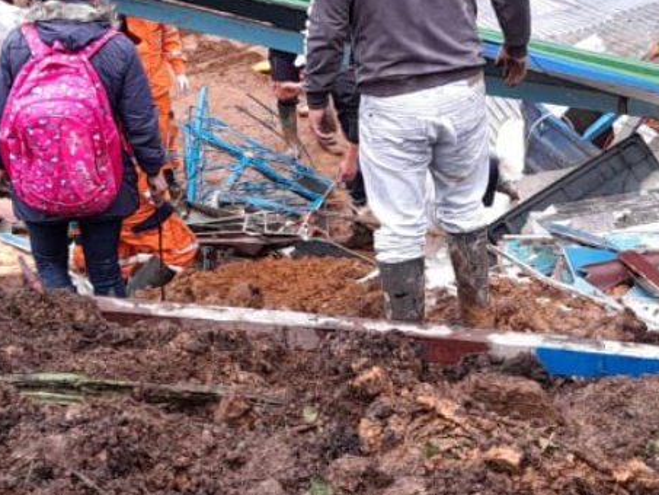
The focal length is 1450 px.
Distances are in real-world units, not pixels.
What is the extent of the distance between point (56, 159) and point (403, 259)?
3.60 ft

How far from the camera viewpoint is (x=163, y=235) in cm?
562

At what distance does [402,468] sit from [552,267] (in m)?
3.26

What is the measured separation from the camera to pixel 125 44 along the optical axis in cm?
463

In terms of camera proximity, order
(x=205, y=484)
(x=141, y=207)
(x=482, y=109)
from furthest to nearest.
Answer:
(x=141, y=207) > (x=482, y=109) > (x=205, y=484)

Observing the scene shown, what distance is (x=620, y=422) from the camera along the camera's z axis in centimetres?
334

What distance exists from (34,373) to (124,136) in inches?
62.0

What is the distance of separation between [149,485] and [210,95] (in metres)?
7.16

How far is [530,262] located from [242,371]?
9.18ft

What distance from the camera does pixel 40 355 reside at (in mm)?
3388

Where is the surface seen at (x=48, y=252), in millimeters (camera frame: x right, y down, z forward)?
(-913, 14, 4817)

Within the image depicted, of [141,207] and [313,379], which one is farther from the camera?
[141,207]

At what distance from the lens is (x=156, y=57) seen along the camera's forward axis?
734cm

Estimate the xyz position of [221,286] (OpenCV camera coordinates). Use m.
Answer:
(-0.43, 0.15, 5.84)

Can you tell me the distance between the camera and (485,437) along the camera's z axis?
291 cm

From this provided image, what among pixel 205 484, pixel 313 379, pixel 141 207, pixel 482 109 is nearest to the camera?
pixel 205 484

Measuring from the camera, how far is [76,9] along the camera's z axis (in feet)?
15.1

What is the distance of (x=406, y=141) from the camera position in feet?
14.0

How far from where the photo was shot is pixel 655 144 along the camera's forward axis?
22.8 feet

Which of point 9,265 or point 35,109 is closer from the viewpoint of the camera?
point 35,109

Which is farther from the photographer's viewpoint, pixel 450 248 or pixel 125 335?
pixel 450 248

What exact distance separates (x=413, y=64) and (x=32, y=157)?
1.21 m

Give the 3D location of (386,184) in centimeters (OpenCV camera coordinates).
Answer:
(17, -19, 435)
